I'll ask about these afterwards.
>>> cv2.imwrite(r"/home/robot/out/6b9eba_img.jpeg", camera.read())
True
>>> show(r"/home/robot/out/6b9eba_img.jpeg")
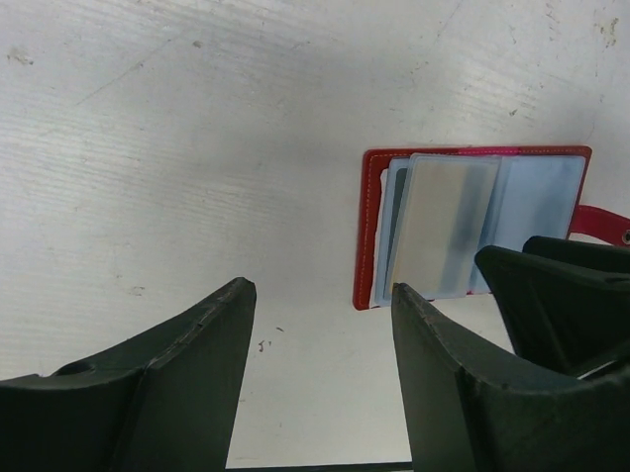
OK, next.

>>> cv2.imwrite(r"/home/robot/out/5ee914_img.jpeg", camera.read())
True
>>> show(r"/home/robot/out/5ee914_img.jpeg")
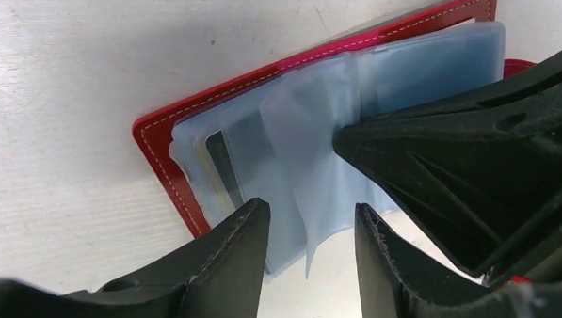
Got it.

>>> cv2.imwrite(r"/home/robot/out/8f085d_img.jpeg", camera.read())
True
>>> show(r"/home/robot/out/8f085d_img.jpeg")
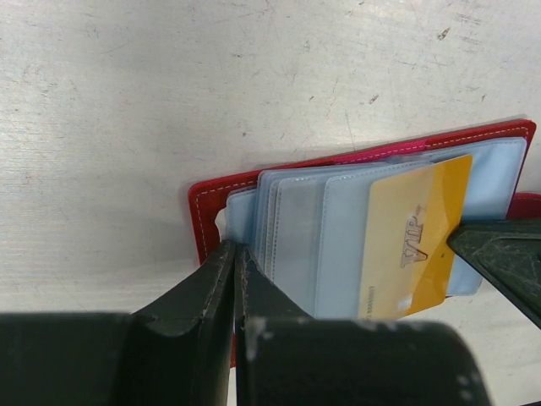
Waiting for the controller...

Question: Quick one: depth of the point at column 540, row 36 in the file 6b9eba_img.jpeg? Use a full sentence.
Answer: The camera sees the point at column 540, row 36 in the file 6b9eba_img.jpeg at a depth of 9.4 in.

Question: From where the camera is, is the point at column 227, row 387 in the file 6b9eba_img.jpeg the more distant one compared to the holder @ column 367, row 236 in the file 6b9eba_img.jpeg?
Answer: no

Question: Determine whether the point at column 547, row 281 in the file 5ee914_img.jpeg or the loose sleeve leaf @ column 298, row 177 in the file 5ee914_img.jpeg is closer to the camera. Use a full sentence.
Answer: In the depth comparison of the point at column 547, row 281 in the file 5ee914_img.jpeg and the loose sleeve leaf @ column 298, row 177 in the file 5ee914_img.jpeg, the closer one is the point at column 547, row 281 in the file 5ee914_img.jpeg.

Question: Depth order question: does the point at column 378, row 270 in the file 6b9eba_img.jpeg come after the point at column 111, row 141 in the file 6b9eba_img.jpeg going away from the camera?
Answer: yes

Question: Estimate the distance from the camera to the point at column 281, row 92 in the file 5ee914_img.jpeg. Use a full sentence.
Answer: The z-distance from the camera to the point at column 281, row 92 in the file 5ee914_img.jpeg is 6.1 in.

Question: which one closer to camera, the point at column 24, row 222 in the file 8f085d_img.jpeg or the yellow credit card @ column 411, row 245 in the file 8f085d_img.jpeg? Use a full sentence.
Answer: When the point at column 24, row 222 in the file 8f085d_img.jpeg and the yellow credit card @ column 411, row 245 in the file 8f085d_img.jpeg are compared by distance to the camera, the closer is the point at column 24, row 222 in the file 8f085d_img.jpeg.

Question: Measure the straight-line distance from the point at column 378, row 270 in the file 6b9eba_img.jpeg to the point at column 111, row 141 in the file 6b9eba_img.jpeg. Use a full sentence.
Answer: The 3D distance between the point at column 378, row 270 in the file 6b9eba_img.jpeg and the point at column 111, row 141 in the file 6b9eba_img.jpeg comes to 6.5 in.

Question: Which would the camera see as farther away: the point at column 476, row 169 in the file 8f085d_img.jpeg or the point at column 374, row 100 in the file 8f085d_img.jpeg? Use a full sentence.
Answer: Of the two, the point at column 476, row 169 in the file 8f085d_img.jpeg and the point at column 374, row 100 in the file 8f085d_img.jpeg, the farther is the point at column 476, row 169 in the file 8f085d_img.jpeg.

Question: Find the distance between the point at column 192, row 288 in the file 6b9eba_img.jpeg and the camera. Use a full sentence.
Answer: Along the camera's viewing axis, the point at column 192, row 288 in the file 6b9eba_img.jpeg is 9.7 in out.

